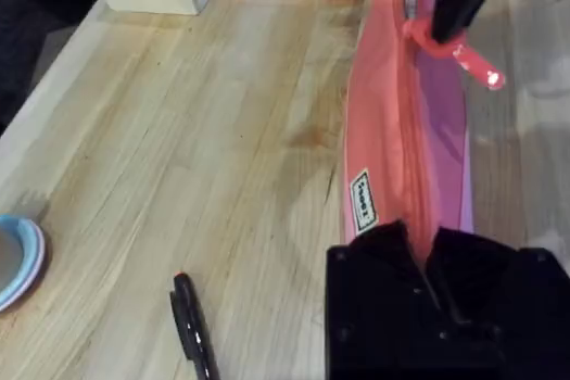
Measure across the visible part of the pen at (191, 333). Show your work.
True size ≈ 1.6 cm
Opposite edges: (180, 336), (206, 330)
Size in pixels = sqrt((206 - 180)^2 + (336 - 330)^2) = 27 px
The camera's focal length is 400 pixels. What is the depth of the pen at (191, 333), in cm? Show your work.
Depth = focal length * true size / size in pixels = 400 * 1.6 / 27 = 23.7 cm
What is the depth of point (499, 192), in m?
0.277
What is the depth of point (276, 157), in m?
0.316
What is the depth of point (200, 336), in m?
0.246
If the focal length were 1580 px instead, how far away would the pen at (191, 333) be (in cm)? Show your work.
Depth = focal length * true size / size in pixels = 1580 * 1.6 / 27 = 93.6 cm
